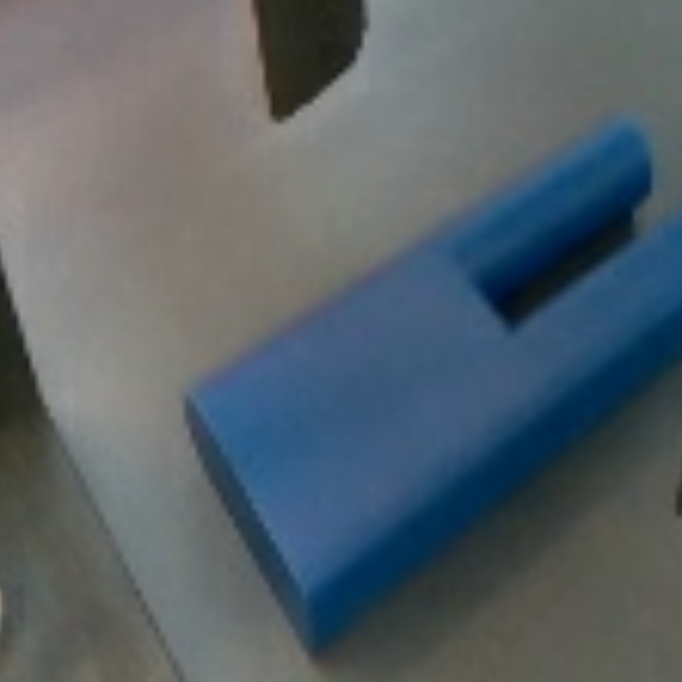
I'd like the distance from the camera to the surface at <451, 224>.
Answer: 0.179 m
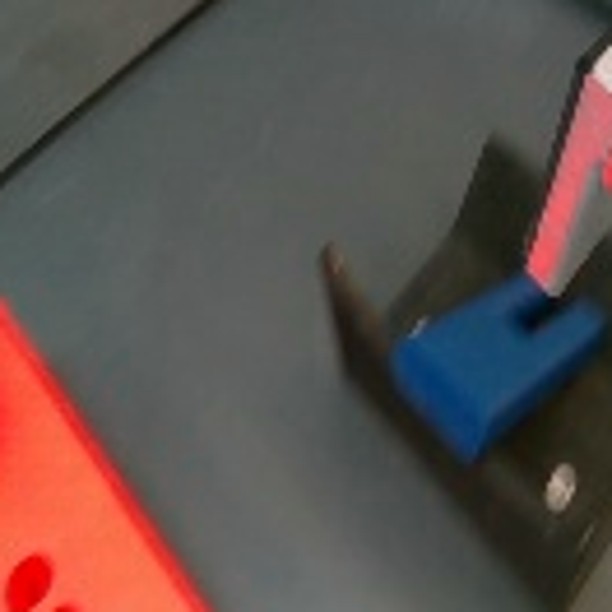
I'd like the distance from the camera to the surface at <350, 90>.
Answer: 0.409 m
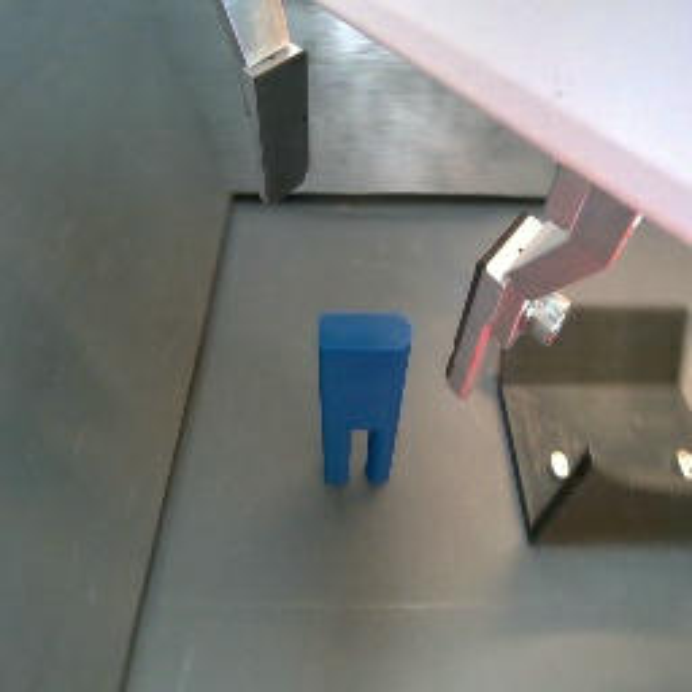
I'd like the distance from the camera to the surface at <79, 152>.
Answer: 0.261 m
